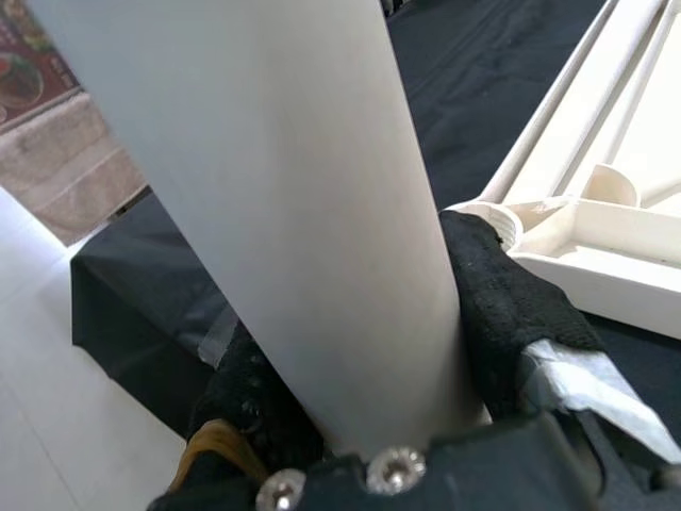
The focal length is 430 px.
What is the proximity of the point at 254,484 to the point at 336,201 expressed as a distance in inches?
1.70

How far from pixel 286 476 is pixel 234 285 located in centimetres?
2.9

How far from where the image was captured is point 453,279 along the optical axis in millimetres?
65

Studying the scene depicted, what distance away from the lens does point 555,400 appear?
0.211ft

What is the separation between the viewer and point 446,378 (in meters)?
0.065

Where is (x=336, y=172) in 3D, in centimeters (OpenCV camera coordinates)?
(-0.1, -1.1, 6.2)

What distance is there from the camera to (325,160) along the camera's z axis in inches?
2.41

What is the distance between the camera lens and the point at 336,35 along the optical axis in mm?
57

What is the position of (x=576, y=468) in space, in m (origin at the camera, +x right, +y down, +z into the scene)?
(0.029, 0.027, 0.052)

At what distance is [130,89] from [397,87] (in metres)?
0.039

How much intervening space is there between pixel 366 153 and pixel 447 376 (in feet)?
0.117

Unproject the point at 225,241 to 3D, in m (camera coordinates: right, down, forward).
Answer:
(-0.017, -0.001, 0.065)

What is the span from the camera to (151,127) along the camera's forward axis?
0.191 ft

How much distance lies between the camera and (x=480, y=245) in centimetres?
7.5

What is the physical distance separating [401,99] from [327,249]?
0.028 meters

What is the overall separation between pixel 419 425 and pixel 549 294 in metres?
0.028

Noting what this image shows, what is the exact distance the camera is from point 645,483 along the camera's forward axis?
0.058 meters

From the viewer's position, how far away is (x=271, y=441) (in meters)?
0.061
